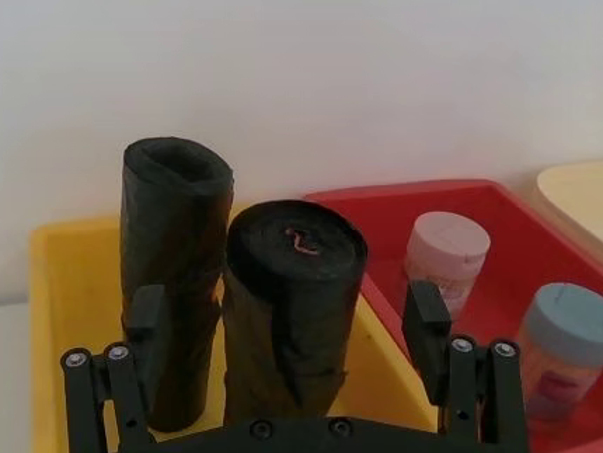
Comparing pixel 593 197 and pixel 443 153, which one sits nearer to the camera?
pixel 443 153

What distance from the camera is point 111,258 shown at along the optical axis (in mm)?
344

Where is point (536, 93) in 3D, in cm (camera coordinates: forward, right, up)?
(46.4, 19.1, 10.8)

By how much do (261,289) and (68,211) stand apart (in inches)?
7.98

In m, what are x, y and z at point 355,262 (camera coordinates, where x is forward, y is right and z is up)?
(0.186, 0.018, -0.012)

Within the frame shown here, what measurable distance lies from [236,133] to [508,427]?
0.878 feet

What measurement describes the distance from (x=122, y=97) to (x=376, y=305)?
193 mm

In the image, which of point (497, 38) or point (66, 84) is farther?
point (497, 38)

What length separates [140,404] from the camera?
0.139 m

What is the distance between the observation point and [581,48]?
1.504 feet

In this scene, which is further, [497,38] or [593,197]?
[593,197]

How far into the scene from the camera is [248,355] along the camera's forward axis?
20.2cm

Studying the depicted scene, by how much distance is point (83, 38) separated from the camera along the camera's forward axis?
0.962 ft

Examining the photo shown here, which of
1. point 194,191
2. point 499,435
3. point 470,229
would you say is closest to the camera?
point 499,435

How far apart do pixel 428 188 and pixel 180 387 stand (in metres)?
0.273

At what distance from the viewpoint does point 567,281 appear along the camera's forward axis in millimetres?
426

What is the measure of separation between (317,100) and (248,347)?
222 millimetres

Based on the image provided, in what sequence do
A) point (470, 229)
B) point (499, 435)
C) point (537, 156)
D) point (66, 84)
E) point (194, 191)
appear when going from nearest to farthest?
point (499, 435), point (194, 191), point (66, 84), point (470, 229), point (537, 156)

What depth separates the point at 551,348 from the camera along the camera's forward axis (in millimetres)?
316

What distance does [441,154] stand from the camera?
1.490ft

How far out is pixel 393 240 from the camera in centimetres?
46.4

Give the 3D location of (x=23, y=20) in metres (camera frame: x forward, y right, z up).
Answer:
(0.276, -0.141, 0.105)

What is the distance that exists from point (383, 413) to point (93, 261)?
0.197 metres
